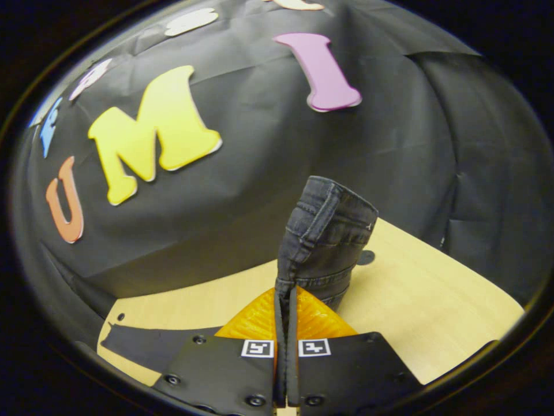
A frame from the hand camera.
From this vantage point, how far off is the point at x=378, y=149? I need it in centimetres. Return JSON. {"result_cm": 47.3}
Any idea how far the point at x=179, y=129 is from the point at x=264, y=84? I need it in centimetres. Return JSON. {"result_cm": 23.4}
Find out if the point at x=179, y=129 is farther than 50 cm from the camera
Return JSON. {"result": false}
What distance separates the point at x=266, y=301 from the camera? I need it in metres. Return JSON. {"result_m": 0.110}
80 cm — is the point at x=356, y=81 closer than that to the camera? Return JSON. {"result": true}
